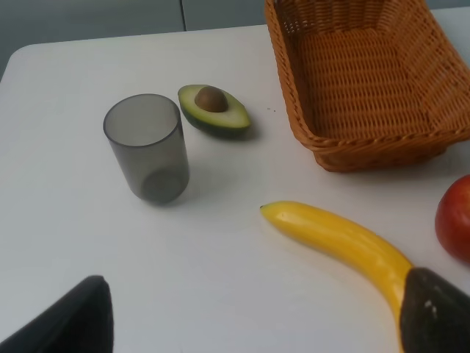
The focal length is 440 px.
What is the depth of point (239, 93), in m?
0.564
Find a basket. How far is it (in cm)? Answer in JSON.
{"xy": [382, 146], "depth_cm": 41.2}
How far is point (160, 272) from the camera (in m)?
0.411
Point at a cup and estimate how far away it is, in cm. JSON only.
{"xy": [146, 146], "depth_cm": 38.1}
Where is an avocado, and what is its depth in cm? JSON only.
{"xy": [214, 111], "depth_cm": 49.5}
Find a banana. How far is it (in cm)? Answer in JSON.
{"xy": [338, 238], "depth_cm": 39.4}
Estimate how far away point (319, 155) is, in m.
0.455
